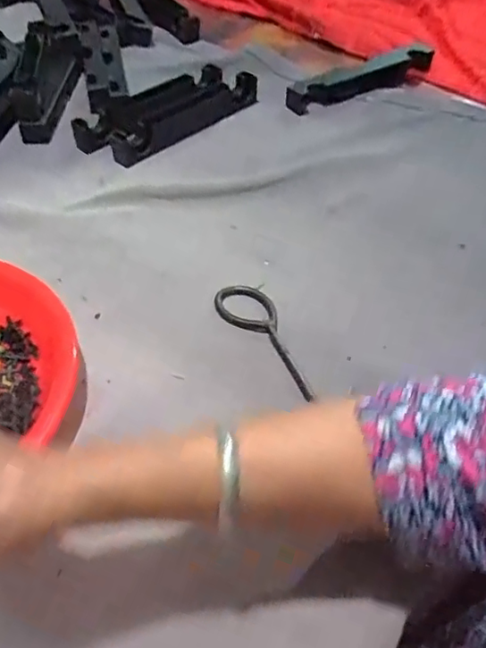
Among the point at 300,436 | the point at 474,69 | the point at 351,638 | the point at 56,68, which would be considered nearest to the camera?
the point at 300,436

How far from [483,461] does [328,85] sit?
1.862 ft

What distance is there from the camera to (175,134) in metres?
0.662

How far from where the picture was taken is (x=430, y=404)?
11.18 inches

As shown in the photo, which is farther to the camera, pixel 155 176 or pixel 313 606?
pixel 155 176

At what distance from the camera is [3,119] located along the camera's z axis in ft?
2.082

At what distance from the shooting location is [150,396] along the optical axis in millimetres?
418

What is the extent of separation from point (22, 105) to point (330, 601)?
0.580 meters

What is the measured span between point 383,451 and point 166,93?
54.4 cm

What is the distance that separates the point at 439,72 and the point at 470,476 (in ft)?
2.053

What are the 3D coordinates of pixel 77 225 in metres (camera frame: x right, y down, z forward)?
(-0.159, -0.093, 0.558)

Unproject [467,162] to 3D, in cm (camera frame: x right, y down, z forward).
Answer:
(22.4, -16.0, 62.8)

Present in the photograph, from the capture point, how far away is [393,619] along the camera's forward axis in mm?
319

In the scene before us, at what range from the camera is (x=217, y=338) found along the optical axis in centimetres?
46.2

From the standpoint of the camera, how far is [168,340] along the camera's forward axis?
1.507 ft

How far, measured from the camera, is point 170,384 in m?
0.426

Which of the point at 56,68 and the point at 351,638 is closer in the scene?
the point at 351,638

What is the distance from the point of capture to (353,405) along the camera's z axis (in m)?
0.291

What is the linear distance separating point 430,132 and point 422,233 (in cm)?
17.7

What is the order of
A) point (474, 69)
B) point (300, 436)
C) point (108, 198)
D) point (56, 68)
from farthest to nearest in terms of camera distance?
point (474, 69) → point (56, 68) → point (108, 198) → point (300, 436)

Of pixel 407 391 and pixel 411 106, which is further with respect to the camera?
pixel 411 106

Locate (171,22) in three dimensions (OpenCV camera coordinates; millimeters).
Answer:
(-100, -409, 837)

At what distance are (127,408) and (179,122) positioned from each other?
1.246ft
